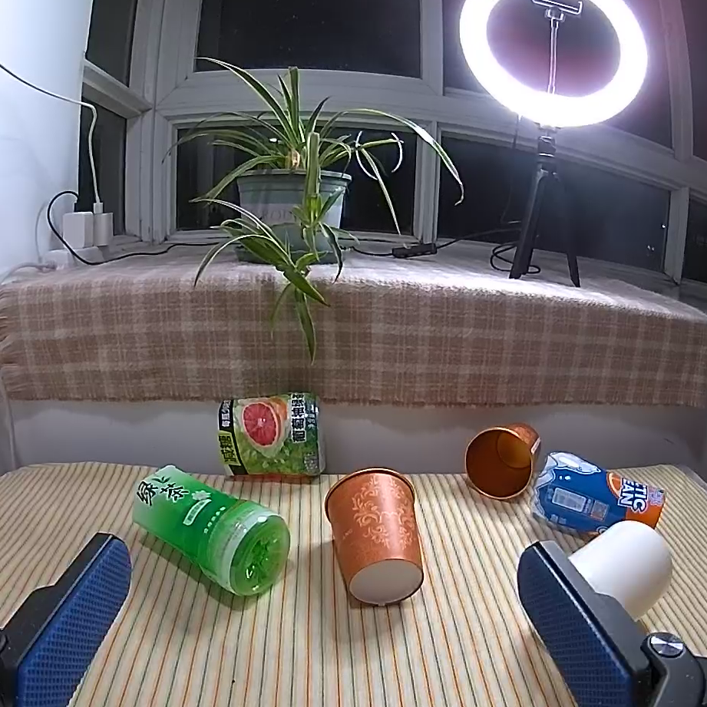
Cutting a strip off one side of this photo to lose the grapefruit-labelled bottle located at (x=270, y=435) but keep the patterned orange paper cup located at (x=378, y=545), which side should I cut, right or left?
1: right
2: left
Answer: 2
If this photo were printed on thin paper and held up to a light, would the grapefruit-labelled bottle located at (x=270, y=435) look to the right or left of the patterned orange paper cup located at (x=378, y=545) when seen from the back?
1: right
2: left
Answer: 1
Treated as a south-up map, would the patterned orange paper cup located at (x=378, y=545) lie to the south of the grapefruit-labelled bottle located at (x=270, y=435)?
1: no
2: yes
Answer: 1
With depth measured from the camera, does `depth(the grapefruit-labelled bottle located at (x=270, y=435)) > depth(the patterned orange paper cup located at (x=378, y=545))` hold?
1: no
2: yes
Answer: 2
